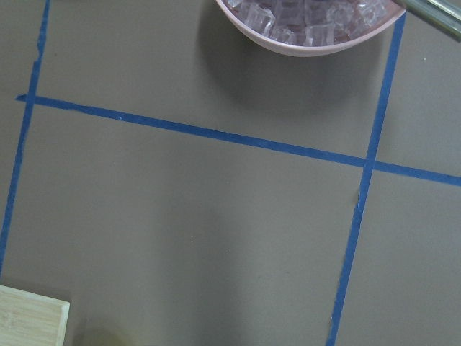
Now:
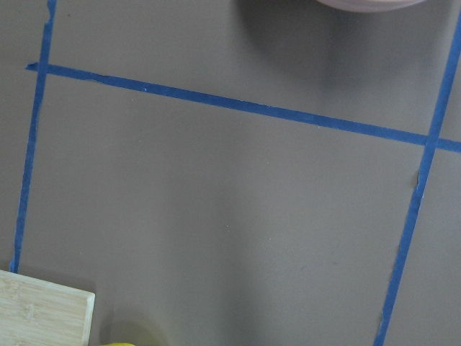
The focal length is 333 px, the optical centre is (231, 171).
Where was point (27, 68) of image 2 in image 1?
[16, 99]
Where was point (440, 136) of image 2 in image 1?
[376, 159]
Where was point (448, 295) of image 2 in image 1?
[390, 302]
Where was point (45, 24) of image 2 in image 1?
[35, 62]
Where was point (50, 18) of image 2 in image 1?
[39, 56]
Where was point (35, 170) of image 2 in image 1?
[20, 189]
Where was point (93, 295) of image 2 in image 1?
[68, 303]
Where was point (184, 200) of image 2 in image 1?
[153, 216]
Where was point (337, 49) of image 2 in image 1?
[286, 85]
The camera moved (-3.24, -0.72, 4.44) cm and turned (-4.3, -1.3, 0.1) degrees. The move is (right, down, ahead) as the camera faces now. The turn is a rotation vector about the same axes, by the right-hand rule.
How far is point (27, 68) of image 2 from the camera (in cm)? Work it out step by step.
In image 1: (16, 99)
Lens distortion: small
Corrected for the turn = (16, 99) rotated by (4.3, 1.3, -0.1) degrees = (22, 74)
Disparity in y = 74 - 68 = 6 px, too small to triangulate
Depth by eye ≈ 35.0 cm
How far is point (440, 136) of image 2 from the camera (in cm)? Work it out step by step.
In image 1: (376, 159)
Lens distortion: small
Corrected for the turn = (376, 159) rotated by (4.3, 1.3, -0.1) degrees = (386, 133)
Disparity in x = 386 - 440 = -54 px
Pixels from centre = 386 - 231 = 155 px
Depth = (focal length * move right - pixels from centre * move ahead) / disparity = (333 * (-3.24) - 155 * 4.44) / (-54) = (-1078.92 - 688.2) / (-54) = -1767.12 / (-54) = 32.7 cm
